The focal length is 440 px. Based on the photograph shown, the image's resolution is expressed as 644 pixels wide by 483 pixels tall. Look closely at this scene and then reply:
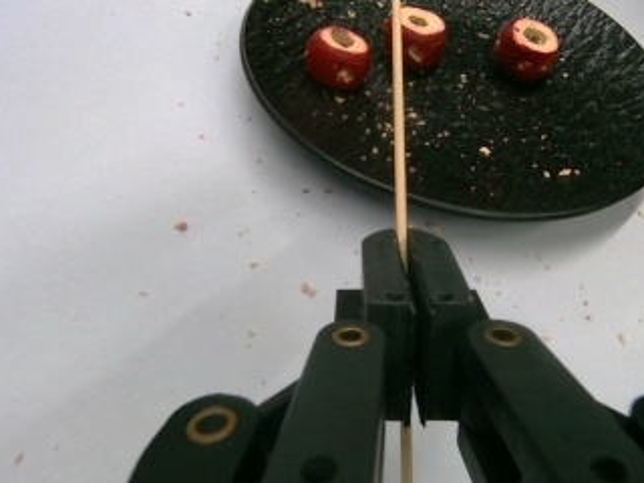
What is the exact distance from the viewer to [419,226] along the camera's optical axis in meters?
0.17

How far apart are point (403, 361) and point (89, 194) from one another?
0.486 ft

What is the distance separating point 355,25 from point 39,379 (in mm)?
210

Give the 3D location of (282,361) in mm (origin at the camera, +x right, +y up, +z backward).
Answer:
(-12, -39, -142)

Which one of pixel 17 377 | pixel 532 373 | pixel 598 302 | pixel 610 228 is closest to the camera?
pixel 532 373

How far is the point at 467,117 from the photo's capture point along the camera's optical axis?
0.20m

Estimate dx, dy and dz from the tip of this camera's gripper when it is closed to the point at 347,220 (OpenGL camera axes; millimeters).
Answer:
(-8, 16, -62)

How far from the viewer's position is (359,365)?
2.53 inches

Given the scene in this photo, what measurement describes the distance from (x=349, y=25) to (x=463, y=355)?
209mm

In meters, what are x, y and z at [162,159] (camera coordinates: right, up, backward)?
(-0.066, 0.034, -0.187)

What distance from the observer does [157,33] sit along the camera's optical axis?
9.26 inches

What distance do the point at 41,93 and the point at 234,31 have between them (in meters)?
0.10

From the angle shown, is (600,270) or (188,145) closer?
(600,270)

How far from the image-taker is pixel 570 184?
16.8 centimetres

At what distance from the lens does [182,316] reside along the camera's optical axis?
0.490ft

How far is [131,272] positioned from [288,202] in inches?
2.47

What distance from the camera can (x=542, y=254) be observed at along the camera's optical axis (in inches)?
6.69

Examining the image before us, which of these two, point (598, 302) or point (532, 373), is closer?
point (532, 373)

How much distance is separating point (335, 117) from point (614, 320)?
0.14 metres

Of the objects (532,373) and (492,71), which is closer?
(532,373)

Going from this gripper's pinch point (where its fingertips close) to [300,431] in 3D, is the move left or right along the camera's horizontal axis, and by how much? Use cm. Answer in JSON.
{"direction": "left", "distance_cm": 2.1}

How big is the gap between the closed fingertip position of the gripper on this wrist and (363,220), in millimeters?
65

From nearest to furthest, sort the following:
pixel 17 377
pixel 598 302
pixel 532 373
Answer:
pixel 532 373 → pixel 17 377 → pixel 598 302

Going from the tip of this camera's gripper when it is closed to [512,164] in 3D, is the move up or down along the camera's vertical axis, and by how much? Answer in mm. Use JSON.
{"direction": "up", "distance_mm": 41}

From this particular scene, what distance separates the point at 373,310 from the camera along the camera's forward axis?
0.08 m

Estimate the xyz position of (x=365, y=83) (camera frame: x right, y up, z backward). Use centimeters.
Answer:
(2.1, 7.5, -20.7)

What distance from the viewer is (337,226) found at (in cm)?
17.3
